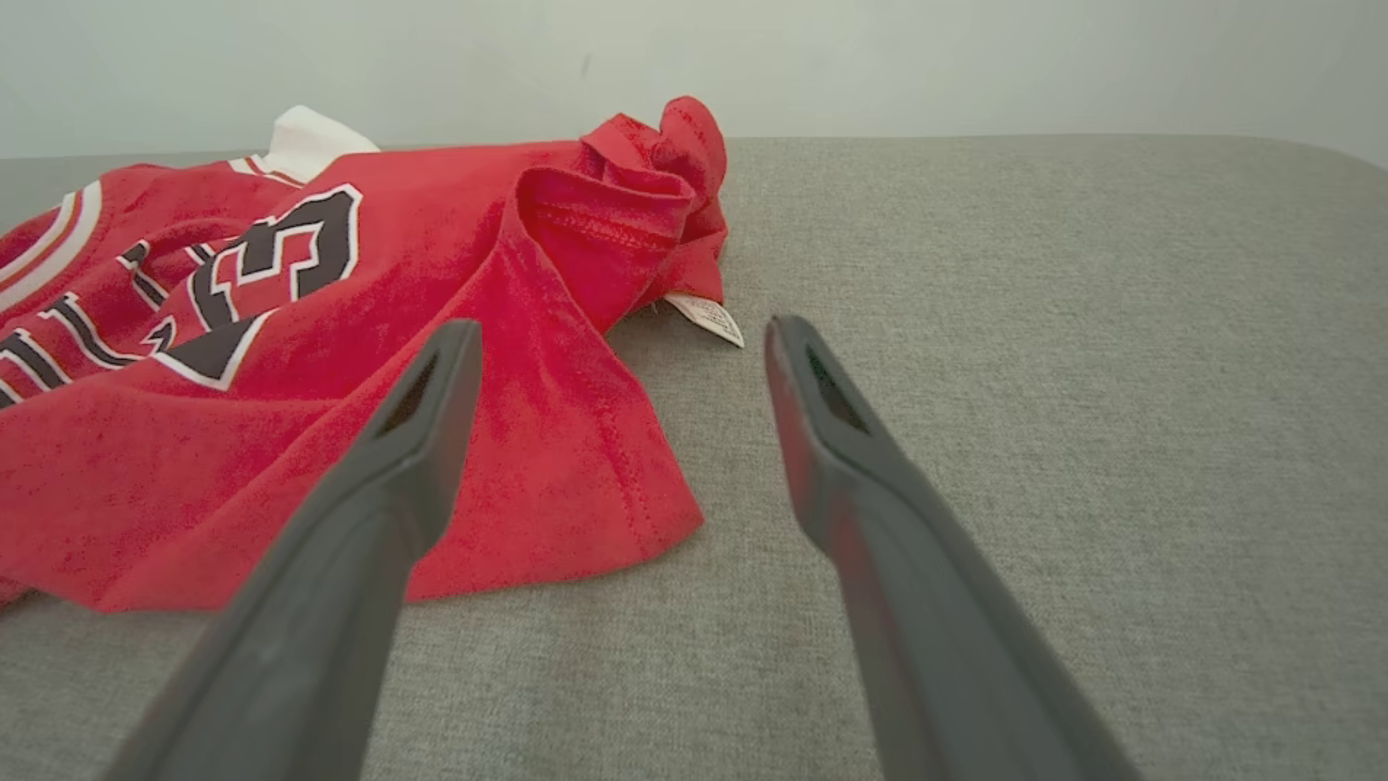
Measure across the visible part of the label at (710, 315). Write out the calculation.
True size ≈ 2.9 cm
Endpoints: (670, 294), (742, 332)
Size in pixels = √((742 − 670)² + (332 − 294)²) = 81 px
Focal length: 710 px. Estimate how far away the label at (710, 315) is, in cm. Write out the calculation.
Depth = focal length × true size ÷ size in pixels = 710 × 2.9 ÷ 81 = 25.4 cm
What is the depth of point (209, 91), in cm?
62.2
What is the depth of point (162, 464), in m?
0.185
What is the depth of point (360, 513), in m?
0.080
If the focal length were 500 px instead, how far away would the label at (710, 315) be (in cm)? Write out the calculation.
Depth = focal length × true size ÷ size in pixels = 500 × 2.9 ÷ 81 = 17.9 cm
